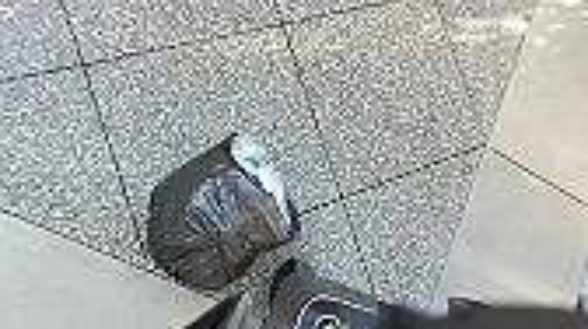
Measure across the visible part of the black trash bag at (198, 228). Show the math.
Real size ≈ 35.7 cm
Opposite edges: (154, 259), (279, 175)
Size in the image = √((279 - 154)² + (259 - 175)²) = 151 px
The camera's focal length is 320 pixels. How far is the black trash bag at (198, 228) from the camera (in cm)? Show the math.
Depth = focal length × real size / size in the image = 320 × 35.7 / 151 = 75.7 cm
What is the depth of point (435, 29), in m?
1.165
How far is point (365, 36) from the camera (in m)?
1.080
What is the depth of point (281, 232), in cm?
74.0
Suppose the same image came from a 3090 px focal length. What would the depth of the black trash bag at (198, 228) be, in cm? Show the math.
Depth = focal length × real size / size in the image = 3090 × 35.7 / 151 = 730.5 cm
